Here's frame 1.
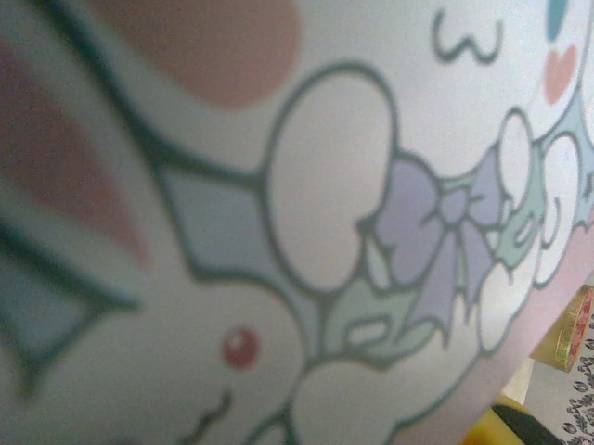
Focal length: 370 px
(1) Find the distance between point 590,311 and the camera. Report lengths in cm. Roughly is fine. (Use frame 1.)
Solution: Relative to the camera, point 590,311 sits at a depth of 42 cm.
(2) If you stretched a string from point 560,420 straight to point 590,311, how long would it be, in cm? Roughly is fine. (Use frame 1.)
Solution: The estimated distance from point 590,311 to point 560,420 is 18 cm.
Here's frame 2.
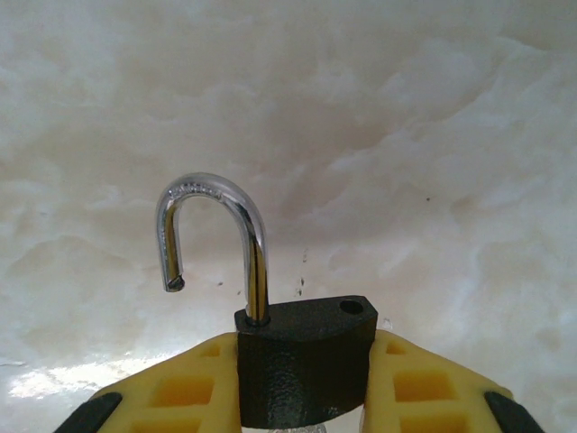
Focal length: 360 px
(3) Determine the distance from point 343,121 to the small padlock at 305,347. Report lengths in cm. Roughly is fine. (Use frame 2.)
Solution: The real-world distance between point 343,121 and the small padlock at 305,347 is approximately 9 cm.
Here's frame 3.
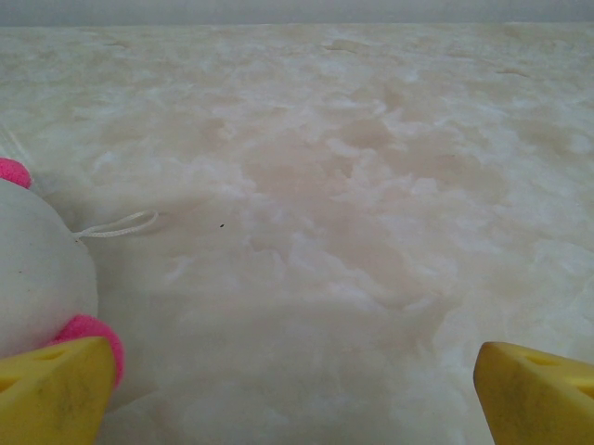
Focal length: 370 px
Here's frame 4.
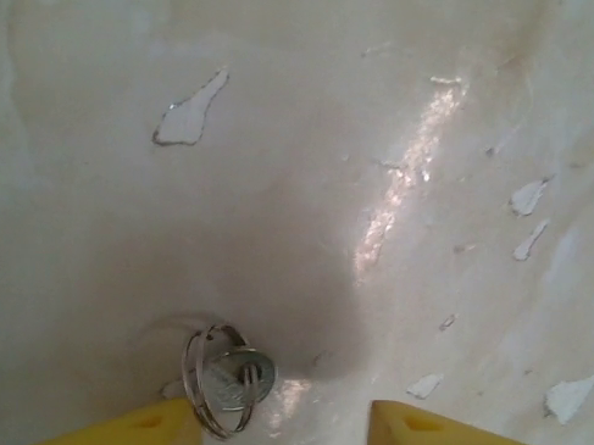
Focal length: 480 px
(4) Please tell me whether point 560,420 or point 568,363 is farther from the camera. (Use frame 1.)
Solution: Between point 560,420 and point 568,363, the one lying at greater depth is point 560,420.
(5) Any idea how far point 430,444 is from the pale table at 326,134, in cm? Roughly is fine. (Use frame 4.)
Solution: The distance from point 430,444 to the pale table at 326,134 is 6 cm.
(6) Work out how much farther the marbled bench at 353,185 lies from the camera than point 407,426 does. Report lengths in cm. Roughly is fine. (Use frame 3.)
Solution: The difference in camera distance, the marbled bench at 353,185 minus point 407,426, is 9 cm.
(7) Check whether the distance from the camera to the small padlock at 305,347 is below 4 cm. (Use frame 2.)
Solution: No
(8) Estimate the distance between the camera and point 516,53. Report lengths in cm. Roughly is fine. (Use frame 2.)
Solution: Looking through the camera, point 516,53 is about 14 cm away.
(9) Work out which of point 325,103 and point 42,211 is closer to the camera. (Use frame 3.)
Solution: The nearer to the camera, of point 325,103 and point 42,211, is point 42,211.
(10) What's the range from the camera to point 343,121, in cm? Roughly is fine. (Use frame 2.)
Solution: The distance from the camera to point 343,121 comes out to 13 cm.
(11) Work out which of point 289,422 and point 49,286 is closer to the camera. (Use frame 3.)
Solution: From the camera's viewpoint, the closer of point 289,422 and point 49,286 is point 49,286.
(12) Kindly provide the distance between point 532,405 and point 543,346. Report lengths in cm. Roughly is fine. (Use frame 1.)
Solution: The Euclidean distance from point 532,405 to point 543,346 measures 20 cm.
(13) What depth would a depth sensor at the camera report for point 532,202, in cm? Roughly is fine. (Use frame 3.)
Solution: The depth of point 532,202 is 22 cm.
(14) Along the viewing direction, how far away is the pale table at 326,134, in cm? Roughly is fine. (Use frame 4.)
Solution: The range from the camera to the pale table at 326,134 is 9 cm.
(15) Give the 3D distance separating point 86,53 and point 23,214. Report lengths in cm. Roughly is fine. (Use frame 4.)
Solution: A string stretched from point 86,53 to point 23,214 would measure 3 cm.
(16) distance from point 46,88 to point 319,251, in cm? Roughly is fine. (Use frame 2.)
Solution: Measured in 3D, the distance from point 46,88 to point 319,251 is 11 cm.
